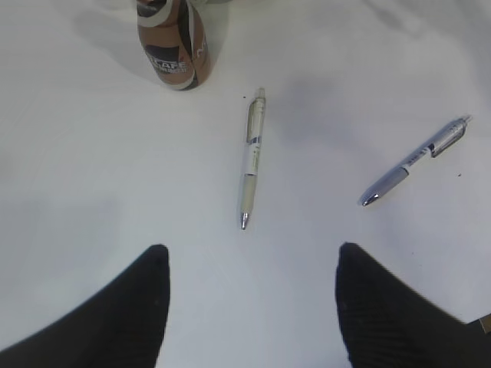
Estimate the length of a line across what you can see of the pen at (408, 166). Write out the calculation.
Actual span: about 15.0 cm
Edges: (362, 204), (471, 117)
Span in pixels = sqrt((471 - 362)^2 + (204 - 117)^2) = 139 px
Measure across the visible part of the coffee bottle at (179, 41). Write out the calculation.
Actual span: about 5.5 cm
Edges: (143, 48), (205, 36)
Span in pixels = sqrt((205 - 143)^2 + (48 - 36)^2) = 63 px
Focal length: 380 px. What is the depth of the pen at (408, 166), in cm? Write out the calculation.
Depth = focal length * actual span / span in pixels = 380 * 15.0 / 139 = 41.0 cm
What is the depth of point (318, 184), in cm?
38.0
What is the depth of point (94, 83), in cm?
40.1
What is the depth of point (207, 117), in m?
0.394
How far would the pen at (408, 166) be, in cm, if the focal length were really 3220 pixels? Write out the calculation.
Depth = focal length * actual span / span in pixels = 3220 * 15.0 / 139 = 347.5 cm
